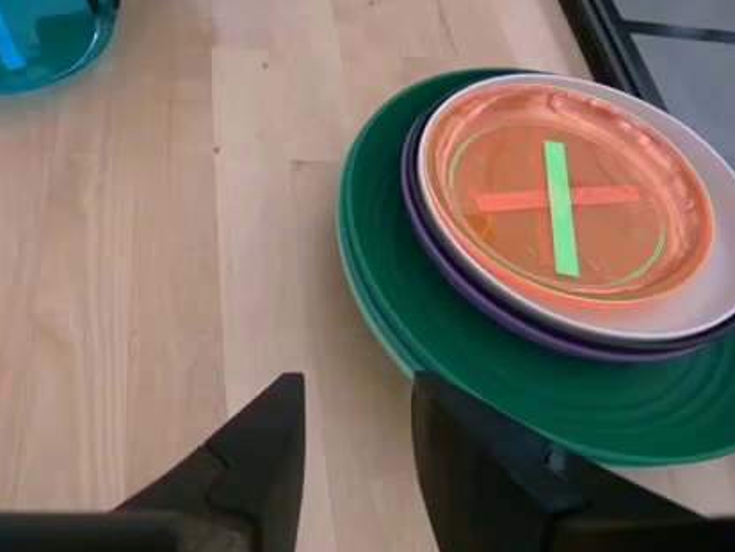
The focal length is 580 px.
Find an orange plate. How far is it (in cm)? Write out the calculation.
Position in the image: (639, 205)
Endpoints: (424, 170), (711, 216)
Size in the image = sqrt((711 - 424)**2 + (216 - 170)**2) = 291 px
Real size ~ 15.6 cm
Distance from the camera = focal length * real size / size in the image = 580 * 15.6 / 291 = 31.1 cm
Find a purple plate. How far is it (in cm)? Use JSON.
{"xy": [655, 351], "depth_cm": 26.3}
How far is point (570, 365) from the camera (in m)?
0.280
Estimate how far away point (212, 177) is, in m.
0.351
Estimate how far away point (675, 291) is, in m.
0.280
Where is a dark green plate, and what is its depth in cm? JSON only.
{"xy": [678, 410], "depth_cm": 27.0}
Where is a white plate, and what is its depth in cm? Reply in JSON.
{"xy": [698, 307], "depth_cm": 27.5}
